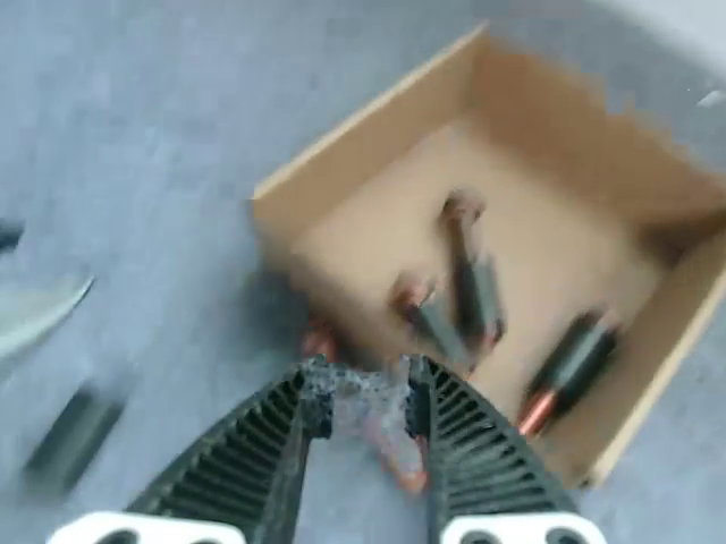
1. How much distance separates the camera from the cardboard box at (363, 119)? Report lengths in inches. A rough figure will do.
Estimated at 9 in.
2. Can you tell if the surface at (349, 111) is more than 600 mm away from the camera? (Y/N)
N.
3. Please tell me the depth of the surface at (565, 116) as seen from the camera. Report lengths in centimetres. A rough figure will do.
25 cm.
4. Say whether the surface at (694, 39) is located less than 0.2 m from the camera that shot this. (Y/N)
N.
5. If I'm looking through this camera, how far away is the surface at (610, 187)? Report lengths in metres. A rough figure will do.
About 0.26 m.
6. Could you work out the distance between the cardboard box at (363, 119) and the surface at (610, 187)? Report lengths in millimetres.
Somewhere around 135 mm.
